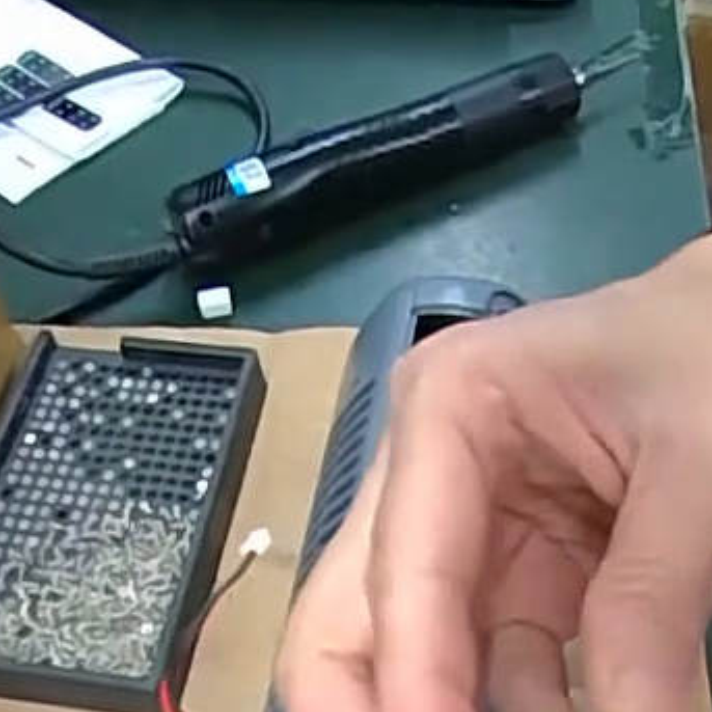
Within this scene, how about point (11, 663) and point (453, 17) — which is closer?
point (11, 663)

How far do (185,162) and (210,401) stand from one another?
197 millimetres

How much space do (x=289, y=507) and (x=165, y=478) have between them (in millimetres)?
46

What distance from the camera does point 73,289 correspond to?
482mm

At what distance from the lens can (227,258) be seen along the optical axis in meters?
0.49

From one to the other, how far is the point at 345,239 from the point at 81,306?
11.7 centimetres

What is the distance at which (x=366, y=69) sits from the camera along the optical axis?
0.60 m

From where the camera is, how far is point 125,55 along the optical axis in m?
0.61

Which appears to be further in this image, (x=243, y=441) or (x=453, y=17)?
(x=453, y=17)

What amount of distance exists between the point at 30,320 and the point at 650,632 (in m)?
0.35

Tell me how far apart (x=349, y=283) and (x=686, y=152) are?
0.554 ft

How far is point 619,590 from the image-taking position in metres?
0.20

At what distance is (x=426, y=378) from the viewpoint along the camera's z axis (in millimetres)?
208

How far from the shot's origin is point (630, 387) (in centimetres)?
21.4

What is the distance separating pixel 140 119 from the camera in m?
0.59

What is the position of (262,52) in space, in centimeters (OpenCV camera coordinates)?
(-5.0, -16.0, 60.6)

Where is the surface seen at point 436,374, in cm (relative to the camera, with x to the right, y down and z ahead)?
(1.4, 0.3, 20.7)

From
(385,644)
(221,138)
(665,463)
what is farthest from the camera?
(221,138)

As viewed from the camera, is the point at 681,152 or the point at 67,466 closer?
the point at 67,466

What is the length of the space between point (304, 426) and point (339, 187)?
0.12m

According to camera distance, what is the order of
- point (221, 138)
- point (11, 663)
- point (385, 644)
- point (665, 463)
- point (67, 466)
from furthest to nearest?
point (221, 138) > point (67, 466) > point (11, 663) > point (665, 463) > point (385, 644)

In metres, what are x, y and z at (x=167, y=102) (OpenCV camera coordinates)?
(-0.098, -0.131, 0.593)

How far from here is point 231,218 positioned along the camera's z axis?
483mm
